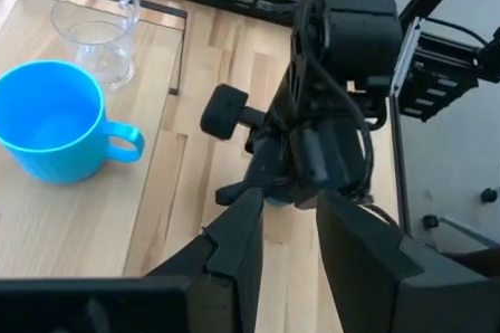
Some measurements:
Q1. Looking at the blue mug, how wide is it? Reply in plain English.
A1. The breadth of the blue mug is about 4.2in.

